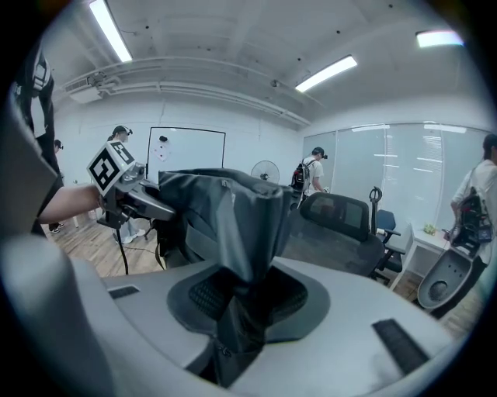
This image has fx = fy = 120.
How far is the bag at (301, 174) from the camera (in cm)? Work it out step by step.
True span ≈ 46.4 cm
Edges: (298, 190), (305, 163)
Span in the image = sqrt((305 - 298)^2 + (190 - 163)^2) = 28 px
Depth = focal length * true span / span in the image = 120 * 46.4 / 28 = 198.9 cm
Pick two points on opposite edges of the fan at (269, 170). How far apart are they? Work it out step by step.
True span ≈ 70.4 cm
Edges: (254, 167), (278, 173)
Span in the image = sqrt((278 - 254)^2 + (173 - 167)^2) = 25 px
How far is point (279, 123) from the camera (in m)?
3.264
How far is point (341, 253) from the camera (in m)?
0.418
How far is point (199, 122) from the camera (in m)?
2.476
